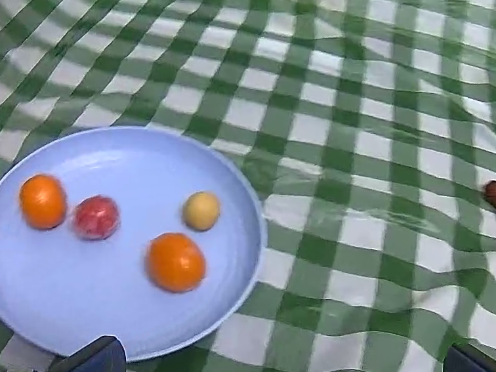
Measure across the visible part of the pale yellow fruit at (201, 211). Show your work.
True size: about 2.9 cm
Edges: (201, 191), (201, 231)
Size in pixels = 231 - 191 = 40 px
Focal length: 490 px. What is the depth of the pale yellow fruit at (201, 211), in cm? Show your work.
Depth = focal length * true size / size in pixels = 490 * 2.9 / 40 = 35.5 cm
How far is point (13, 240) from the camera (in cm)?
30.8
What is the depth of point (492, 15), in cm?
54.8
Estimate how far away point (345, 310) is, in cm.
32.3
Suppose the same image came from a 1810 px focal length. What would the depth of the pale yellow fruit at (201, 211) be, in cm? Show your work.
Depth = focal length * true size / size in pixels = 1810 * 2.9 / 40 = 131.2 cm
